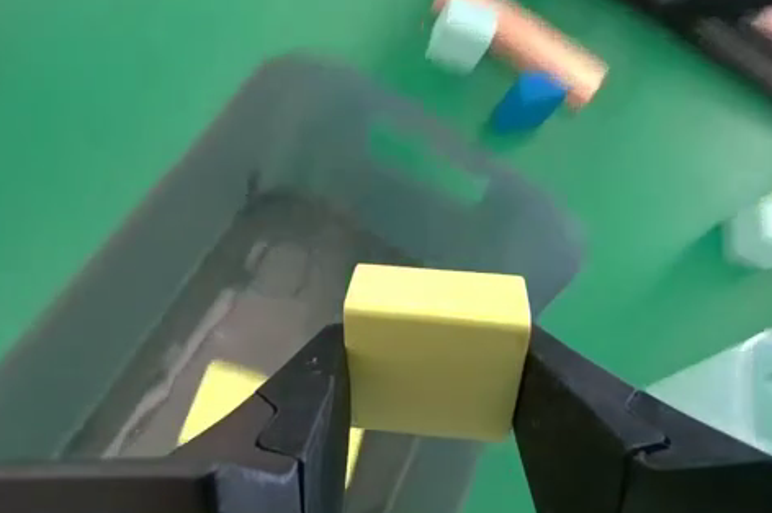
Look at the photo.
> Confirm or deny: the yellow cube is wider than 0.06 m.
Nope.
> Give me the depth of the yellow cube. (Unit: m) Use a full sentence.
The depth at the yellow cube is 0.091 m.
